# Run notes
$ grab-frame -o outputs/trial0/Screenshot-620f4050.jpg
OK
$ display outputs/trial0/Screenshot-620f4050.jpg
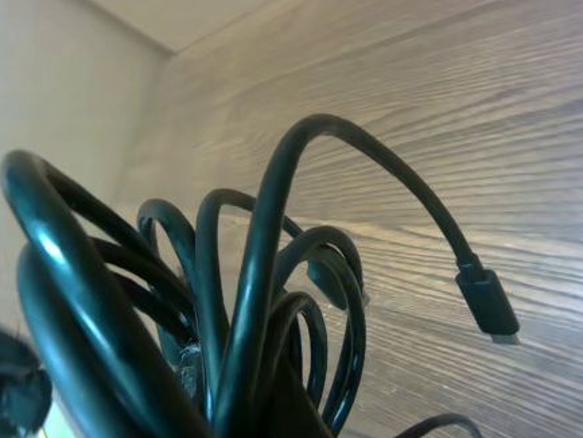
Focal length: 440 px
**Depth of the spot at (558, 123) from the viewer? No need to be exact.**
329 millimeters

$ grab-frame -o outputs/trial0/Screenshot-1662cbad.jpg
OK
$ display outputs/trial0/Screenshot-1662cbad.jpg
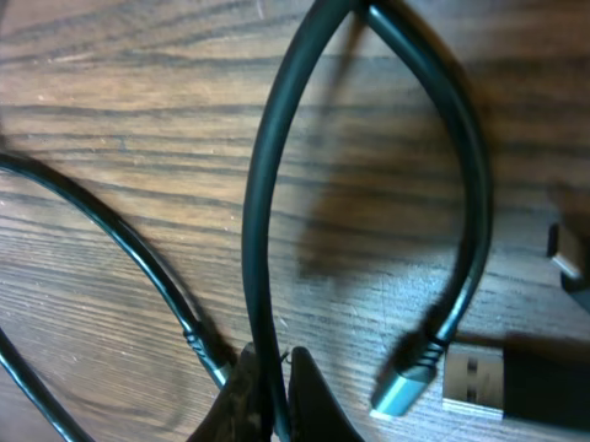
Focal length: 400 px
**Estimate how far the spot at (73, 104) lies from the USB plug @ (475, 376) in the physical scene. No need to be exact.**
122 millimeters

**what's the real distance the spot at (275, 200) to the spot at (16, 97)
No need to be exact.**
78 millimeters

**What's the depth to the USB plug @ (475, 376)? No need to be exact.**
98 millimeters

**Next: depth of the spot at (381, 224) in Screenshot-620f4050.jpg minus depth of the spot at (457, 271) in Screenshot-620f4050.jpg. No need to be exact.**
65 millimeters

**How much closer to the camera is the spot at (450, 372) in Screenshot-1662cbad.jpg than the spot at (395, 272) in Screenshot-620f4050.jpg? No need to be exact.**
285 millimeters

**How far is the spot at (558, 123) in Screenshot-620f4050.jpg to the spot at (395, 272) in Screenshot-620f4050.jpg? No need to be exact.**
165 millimeters

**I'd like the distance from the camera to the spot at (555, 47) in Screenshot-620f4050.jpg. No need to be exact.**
348 millimeters

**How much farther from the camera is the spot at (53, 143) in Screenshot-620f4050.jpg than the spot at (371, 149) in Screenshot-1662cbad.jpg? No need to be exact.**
793 millimeters

